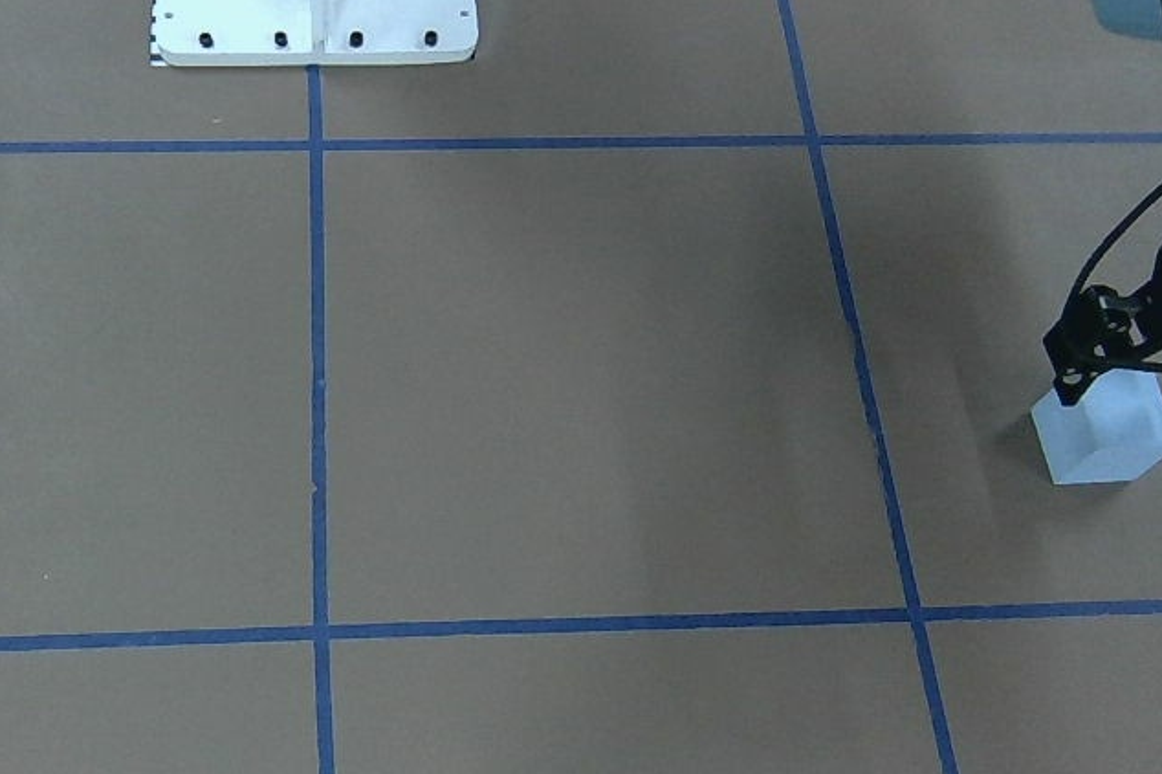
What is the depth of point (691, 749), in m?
0.816
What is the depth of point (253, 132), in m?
1.002
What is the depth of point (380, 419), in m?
0.900
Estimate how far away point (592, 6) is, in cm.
107.4
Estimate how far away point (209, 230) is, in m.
0.958
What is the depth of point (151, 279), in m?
0.938
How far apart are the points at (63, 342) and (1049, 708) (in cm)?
72.5
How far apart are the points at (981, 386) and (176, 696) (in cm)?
62.0
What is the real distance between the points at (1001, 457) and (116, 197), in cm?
68.5
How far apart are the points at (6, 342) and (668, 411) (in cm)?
48.2
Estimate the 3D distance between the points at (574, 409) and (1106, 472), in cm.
36.9
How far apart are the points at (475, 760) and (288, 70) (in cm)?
56.9
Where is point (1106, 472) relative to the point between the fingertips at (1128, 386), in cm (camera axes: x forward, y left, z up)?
3.8, -0.6, -5.7
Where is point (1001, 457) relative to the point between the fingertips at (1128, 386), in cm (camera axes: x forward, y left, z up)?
7.3, 5.0, -4.7
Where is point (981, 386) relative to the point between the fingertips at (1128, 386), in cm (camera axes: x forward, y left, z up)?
9.2, 5.6, 0.7
